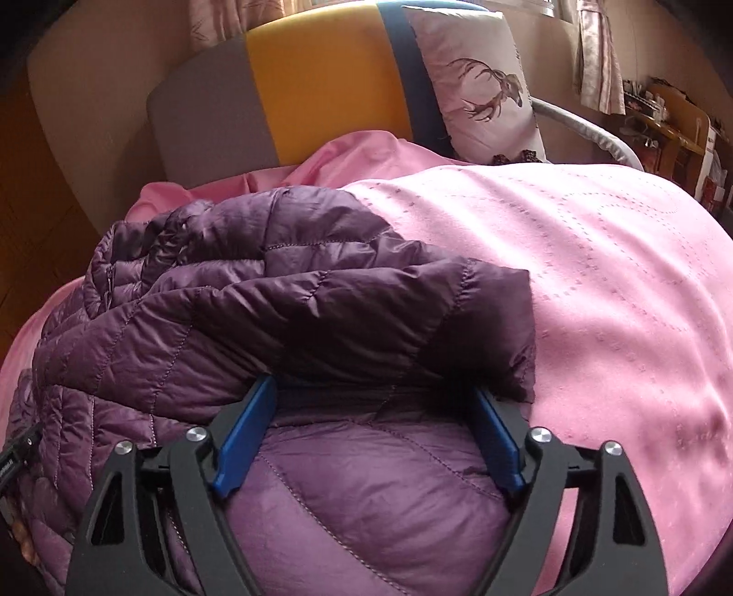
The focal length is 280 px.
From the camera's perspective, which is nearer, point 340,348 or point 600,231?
point 340,348

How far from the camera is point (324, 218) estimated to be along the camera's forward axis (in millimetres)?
149

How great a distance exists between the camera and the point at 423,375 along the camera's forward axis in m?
0.105

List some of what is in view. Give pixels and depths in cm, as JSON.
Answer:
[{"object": "pink bedspread", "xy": [595, 284], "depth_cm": 12.4}, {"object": "upholstered headboard", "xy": [320, 87], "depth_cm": 58.3}, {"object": "deer", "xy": [510, 87], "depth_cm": 50.2}]

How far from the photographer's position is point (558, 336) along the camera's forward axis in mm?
114

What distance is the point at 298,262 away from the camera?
13.4cm

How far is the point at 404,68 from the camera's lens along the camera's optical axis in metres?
0.561

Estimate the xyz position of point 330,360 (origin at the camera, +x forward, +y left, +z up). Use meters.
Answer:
(0.103, 0.013, -0.020)

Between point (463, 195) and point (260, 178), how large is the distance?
66.2 cm

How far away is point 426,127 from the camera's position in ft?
2.160

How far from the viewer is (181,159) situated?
63.6 centimetres

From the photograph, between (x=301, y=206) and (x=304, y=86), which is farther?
(x=304, y=86)

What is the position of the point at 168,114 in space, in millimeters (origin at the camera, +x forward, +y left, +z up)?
(548, 604, 587)

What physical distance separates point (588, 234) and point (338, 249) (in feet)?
0.558

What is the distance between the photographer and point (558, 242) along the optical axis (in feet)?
0.484

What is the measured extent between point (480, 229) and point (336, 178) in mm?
517

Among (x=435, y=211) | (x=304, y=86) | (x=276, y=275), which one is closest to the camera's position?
(x=276, y=275)

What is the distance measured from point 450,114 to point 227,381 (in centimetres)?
77.4
